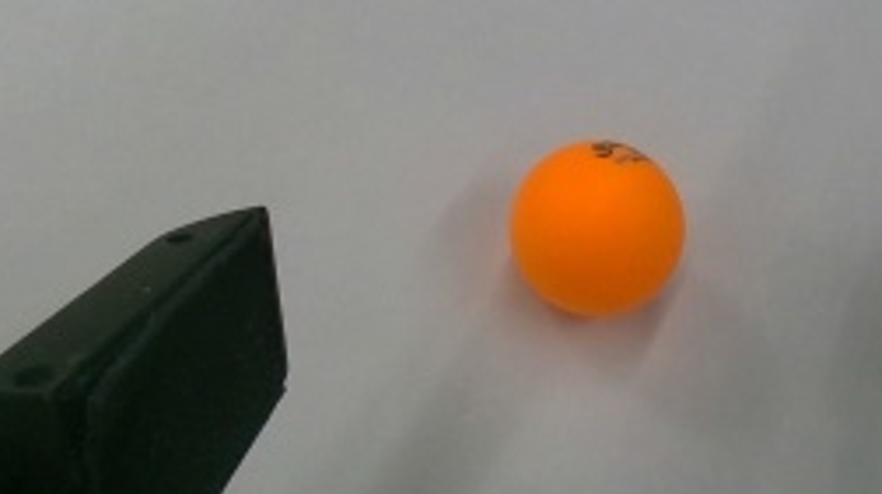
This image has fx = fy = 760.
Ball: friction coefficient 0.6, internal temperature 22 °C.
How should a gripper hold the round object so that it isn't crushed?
Gently, with light pressure on opposite sides

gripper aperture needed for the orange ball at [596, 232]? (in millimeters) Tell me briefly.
Edge to edge, the orange ball at [596, 232] spans 39 mm.

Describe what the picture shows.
An orange ball with dark markings near its top rests on a plain grey surface, with a black gripper finger at the lower left.

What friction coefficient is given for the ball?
0.6

